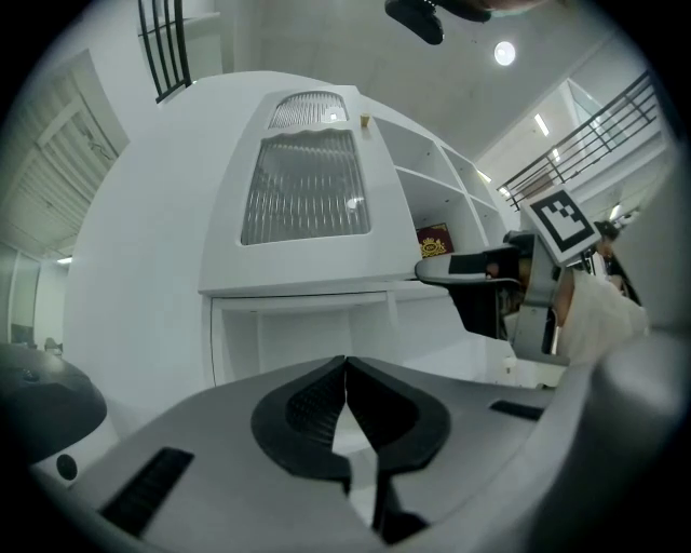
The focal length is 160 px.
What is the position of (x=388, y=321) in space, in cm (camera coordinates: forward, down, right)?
(27.0, 7.8, 7.4)

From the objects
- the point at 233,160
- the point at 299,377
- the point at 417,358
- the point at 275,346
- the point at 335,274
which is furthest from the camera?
the point at 417,358

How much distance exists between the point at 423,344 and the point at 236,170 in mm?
728

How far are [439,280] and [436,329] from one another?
54.0cm

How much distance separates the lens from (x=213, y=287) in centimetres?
17.9

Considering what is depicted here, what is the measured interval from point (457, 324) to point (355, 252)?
2.258 ft

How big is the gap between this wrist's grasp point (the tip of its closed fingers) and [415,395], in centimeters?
5.7

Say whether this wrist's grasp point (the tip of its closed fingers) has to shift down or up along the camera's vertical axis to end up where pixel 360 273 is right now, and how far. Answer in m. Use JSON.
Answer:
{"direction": "up", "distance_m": 0.056}

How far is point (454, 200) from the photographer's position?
50.4 cm

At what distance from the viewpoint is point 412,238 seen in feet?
0.666

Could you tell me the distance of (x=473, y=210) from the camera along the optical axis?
0.461 m

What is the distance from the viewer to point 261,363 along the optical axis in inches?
14.75

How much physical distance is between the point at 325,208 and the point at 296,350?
0.369 meters

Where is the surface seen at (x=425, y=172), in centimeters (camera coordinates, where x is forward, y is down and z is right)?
(62.7, -47.5, 37.0)

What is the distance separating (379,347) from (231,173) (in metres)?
0.426

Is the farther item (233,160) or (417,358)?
(417,358)

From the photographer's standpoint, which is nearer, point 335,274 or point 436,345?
point 335,274

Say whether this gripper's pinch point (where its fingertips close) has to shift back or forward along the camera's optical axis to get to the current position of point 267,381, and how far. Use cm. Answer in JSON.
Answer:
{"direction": "back", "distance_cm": 4.1}

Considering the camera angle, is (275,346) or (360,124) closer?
(360,124)

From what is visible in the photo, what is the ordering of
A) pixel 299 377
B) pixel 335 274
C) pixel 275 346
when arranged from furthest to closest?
pixel 275 346, pixel 335 274, pixel 299 377

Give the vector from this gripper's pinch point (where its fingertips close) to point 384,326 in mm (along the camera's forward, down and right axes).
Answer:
(171, 38, 64)

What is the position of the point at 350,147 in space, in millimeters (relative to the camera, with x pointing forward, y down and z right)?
(249, -232, 10)

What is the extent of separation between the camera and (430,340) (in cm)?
55.7

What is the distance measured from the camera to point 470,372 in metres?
0.581

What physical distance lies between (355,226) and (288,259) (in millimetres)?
98

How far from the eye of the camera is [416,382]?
0.225 ft

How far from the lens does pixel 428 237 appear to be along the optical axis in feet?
1.746
